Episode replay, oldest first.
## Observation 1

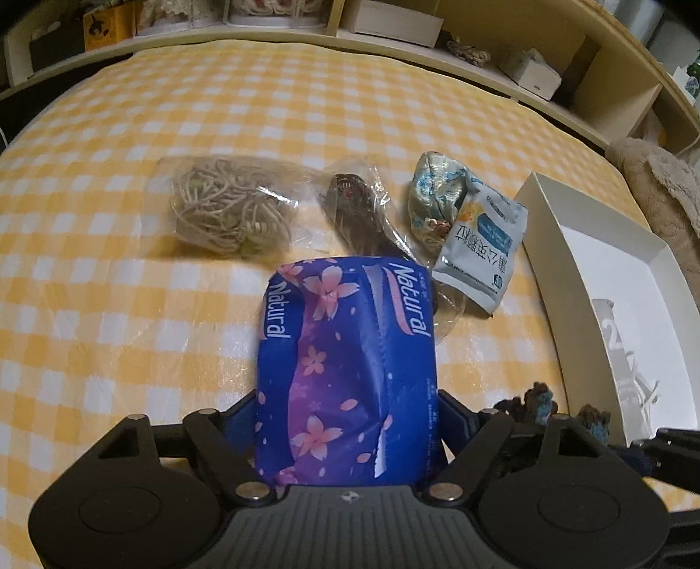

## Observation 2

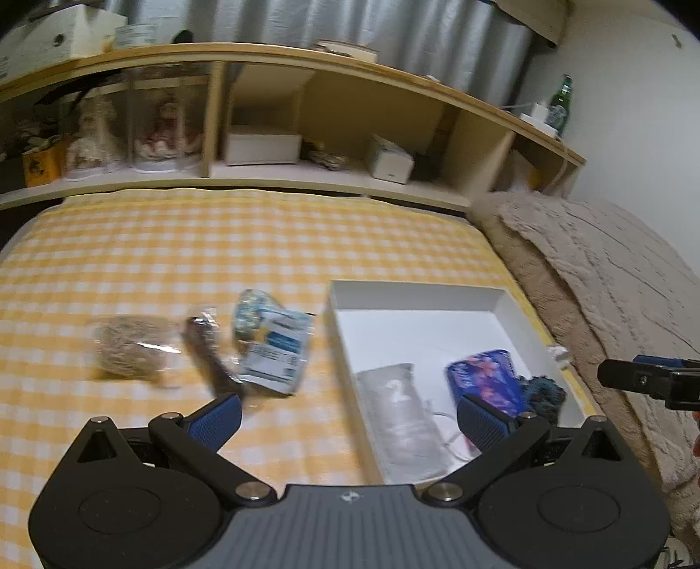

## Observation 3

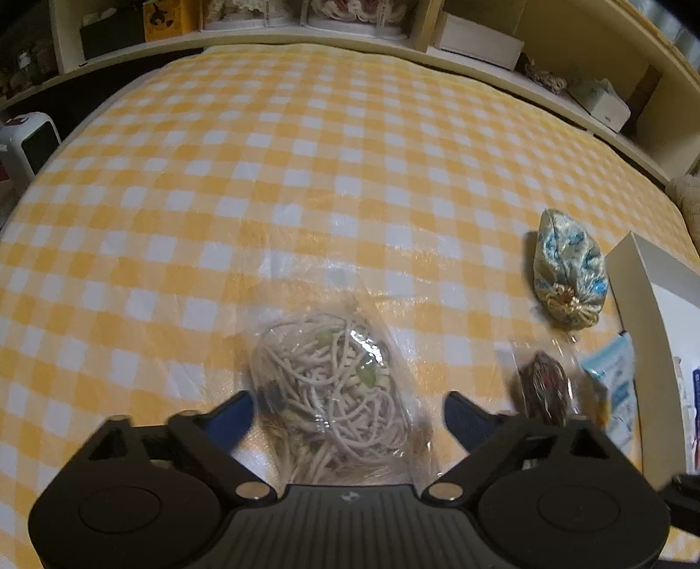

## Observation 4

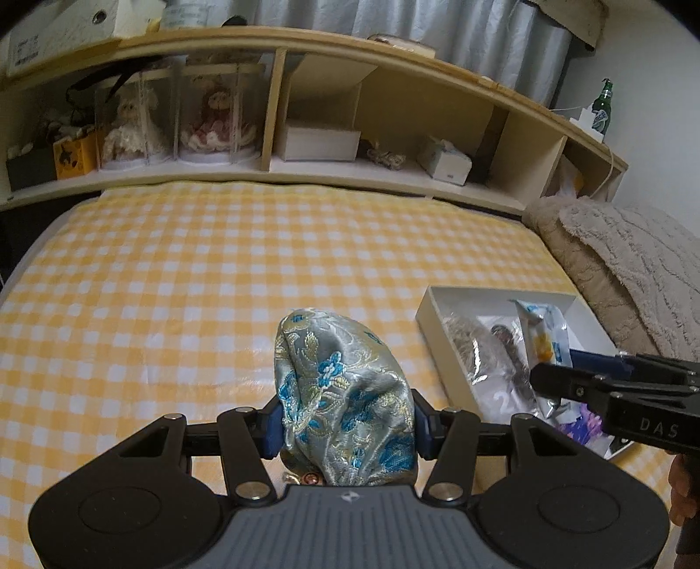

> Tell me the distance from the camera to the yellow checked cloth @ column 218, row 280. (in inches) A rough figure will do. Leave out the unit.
15
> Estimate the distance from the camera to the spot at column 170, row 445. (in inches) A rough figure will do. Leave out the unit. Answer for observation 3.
3
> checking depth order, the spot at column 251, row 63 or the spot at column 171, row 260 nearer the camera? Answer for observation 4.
spot at column 171, row 260
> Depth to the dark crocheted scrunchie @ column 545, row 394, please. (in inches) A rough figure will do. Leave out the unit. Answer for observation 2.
15
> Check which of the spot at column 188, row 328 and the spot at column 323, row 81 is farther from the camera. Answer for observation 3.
spot at column 323, row 81
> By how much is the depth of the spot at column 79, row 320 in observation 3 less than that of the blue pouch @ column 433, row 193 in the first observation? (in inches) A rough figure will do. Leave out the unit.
3
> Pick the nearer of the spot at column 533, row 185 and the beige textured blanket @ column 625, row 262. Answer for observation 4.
beige textured blanket @ column 625, row 262
